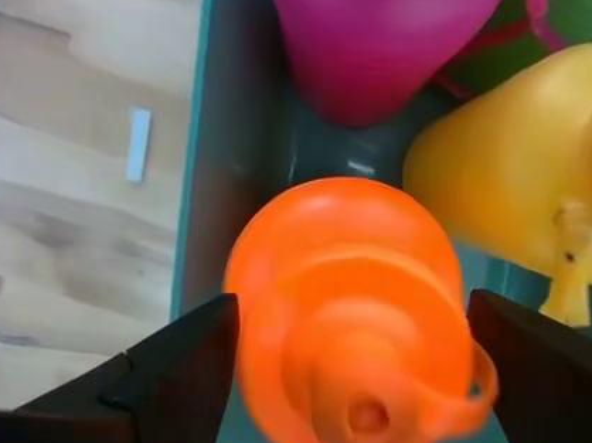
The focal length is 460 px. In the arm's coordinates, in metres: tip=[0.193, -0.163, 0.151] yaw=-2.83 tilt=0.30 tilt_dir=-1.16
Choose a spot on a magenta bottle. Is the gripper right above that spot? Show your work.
Magenta bottle: pixel (381, 38)
Where the gripper would land: (365, 317)
Gap right in the picture ≈ 0.005 m
Gap up in the picture ≈ 0.074 m
Picture right, in the arm's axes = (cos(yaw), sin(yaw)) = (cos(-2.83), sin(-2.83)) = (-0.952, -0.307)
Picture up, in the arm's axes = (-sin(yaw), cos(yaw)) = (0.307, -0.952)
Move = gap right × picture right + gap up × picture up = 0.005 × (-0.952, -0.307) + 0.074 × (0.307, -0.952) = (0.018, -0.072) m
Target = tip + move = (0.193, -0.163) + (0.018, -0.072) = (0.211, -0.235) m
Length of the move = √(0.018² + (-0.072)²) = 0.074 m
Lined up (within 0.02 m)? 0.074 ≥ 0.02, so no
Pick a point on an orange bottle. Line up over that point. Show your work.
Orange bottle: pixel (343, 306)
Where the gripper would land: (365, 317)
Gap right in the picture ≈ -0.006 m
Gap up in the picture ≈ 0.007 m
Picture right, in the arm's axes = (cos(yaw), sin(yaw)) = (cos(-2.83), sin(-2.83)) = (-0.952, -0.307)
Picture up, in the arm's axes = (-sin(yaw), cos(yaw)) = (0.307, -0.952)
Move = gap right × picture right + gap up × picture up = -0.006 × (-0.952, -0.307) + 0.007 × (0.307, -0.952) = (0.008, -0.005) m
Target = tip + move = (0.193, -0.163) + (0.008, -0.005) = (0.201, -0.168) m
Length of the move = √(0.008² + (-0.005)²) = 0.009 m
Lined up already (within 0.02 m)? 0.009 < 0.02, so yes
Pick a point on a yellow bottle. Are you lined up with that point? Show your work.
Yellow bottle: pixel (578, 143)
Where the gripper would land: (365, 317)
Gap right in the picture ≈ 0.055 m
Gap up in the picture ≈ 0.042 m
Picture right, in the arm's axes = (cos(yaw), sin(yaw)) = (cos(-2.83), sin(-2.83)) = (-0.952, -0.307)
Picture up, in the arm's axes = (-sin(yaw), cos(yaw)) = (0.307, -0.952)
Move = gap right × picture right + gap up × picture up = 0.055 × (-0.952, -0.307) + 0.042 × (0.307, -0.952) = (-0.039, -0.057) m
Target = tip + move = (0.193, -0.163) + (-0.039, -0.057) = (0.154, -0.220) m
Length of the move = √((-0.039)² + (-0.057)²) = 0.069 m
Lined up (within 0.02 m)? 0.069 ≥ 0.02, so no
